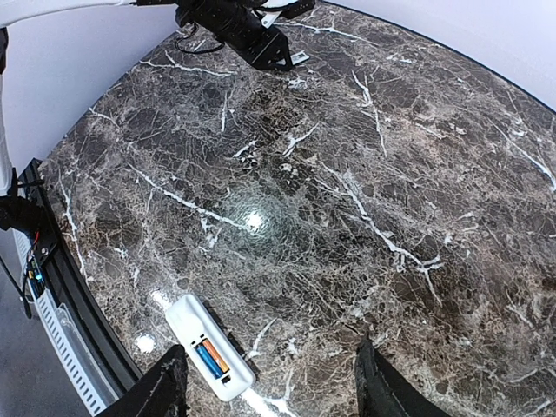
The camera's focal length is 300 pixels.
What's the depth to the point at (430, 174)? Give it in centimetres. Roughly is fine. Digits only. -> 34
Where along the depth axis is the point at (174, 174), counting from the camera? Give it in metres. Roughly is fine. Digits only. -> 0.43
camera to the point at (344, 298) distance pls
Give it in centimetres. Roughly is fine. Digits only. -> 31
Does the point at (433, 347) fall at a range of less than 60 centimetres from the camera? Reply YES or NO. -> YES.
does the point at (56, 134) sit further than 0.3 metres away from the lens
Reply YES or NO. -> YES.
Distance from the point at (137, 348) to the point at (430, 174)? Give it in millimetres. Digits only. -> 441
